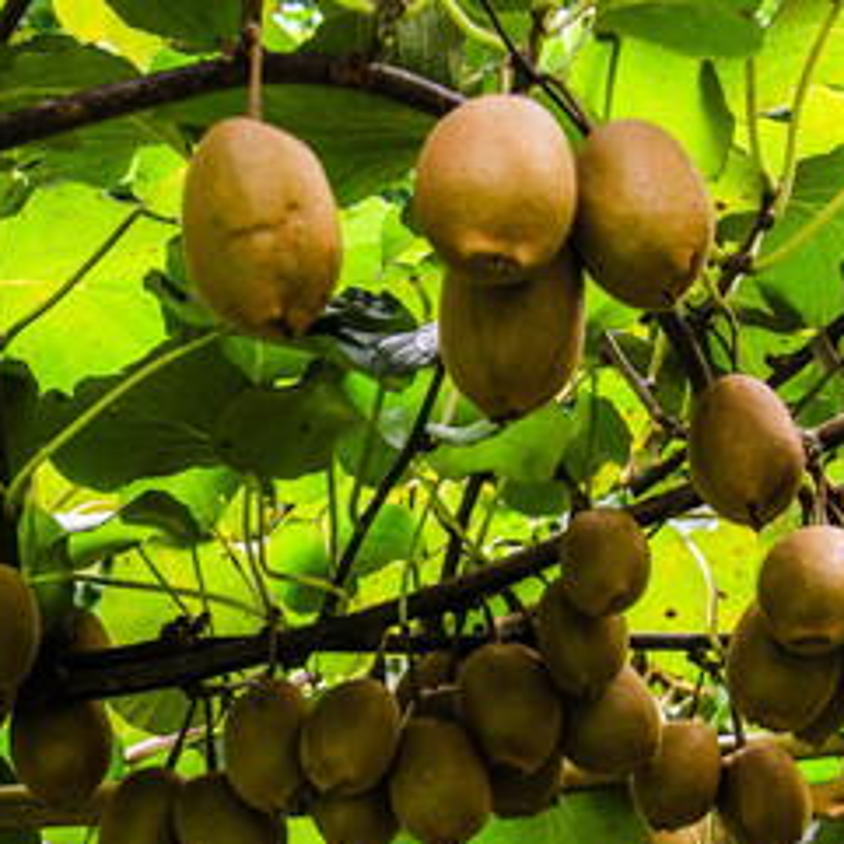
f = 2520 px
Q1. Estimate how far the spot at (821, 621) lies from the kiwifruit cluster near (548, 239) in the physical scene. (in inches)
A1. 9.0 in

Q2. Give me the range from the camera to the kiwifruit cluster near (548, 239). (in inches)
A2. 29.1 in

Q3. How far off is the spot at (821, 621) from whoever took this picture (inches)?
A3. 35.5 in

